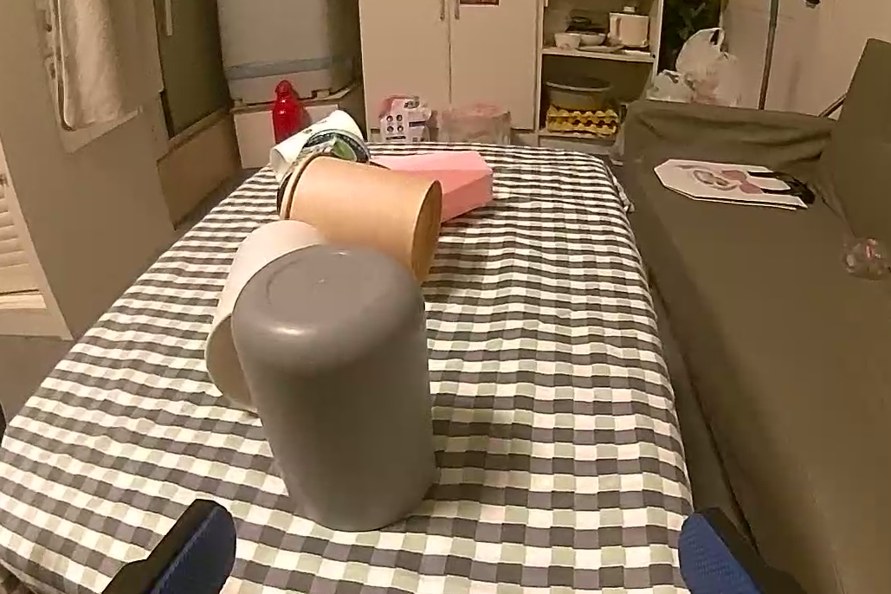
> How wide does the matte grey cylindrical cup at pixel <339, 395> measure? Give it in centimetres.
6.4
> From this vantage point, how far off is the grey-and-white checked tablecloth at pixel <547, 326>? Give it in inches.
12.7
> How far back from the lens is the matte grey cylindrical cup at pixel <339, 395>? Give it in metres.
0.167
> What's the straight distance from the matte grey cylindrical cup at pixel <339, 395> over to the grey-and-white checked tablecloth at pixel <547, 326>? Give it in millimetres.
182
